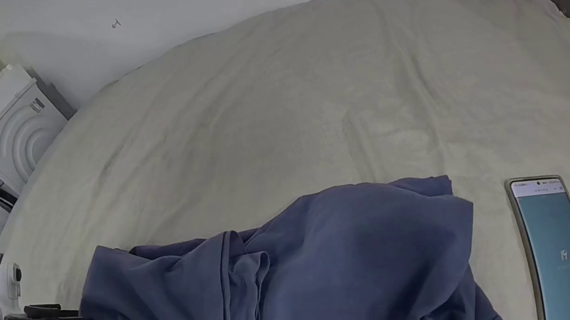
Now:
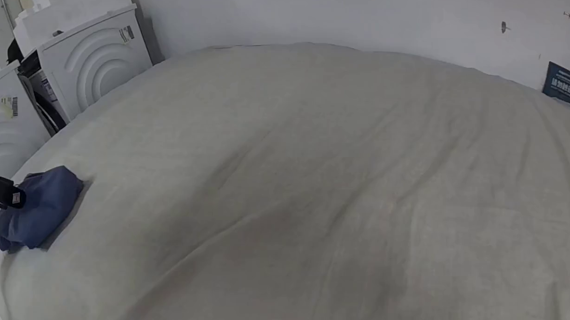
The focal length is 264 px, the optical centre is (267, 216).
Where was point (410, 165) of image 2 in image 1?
[220, 99]
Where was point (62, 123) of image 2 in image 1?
[14, 199]
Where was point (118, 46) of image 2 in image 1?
[34, 118]
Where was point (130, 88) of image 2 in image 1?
[54, 147]
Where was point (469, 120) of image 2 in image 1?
[284, 42]
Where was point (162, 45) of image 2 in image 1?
[70, 102]
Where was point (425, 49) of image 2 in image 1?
[272, 4]
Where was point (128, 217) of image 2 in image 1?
[64, 224]
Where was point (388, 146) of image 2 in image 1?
[208, 95]
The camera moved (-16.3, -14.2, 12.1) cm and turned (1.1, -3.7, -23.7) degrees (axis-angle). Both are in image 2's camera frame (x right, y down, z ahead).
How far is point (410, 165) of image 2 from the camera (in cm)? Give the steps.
Same point in image 1: (220, 99)
Lens distortion: too large to triangulate
Estimated depth ≈ 32.6 cm
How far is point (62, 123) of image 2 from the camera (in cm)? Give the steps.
Same point in image 1: (14, 199)
Lens distortion: too large to triangulate
Estimated depth ≈ 87.1 cm
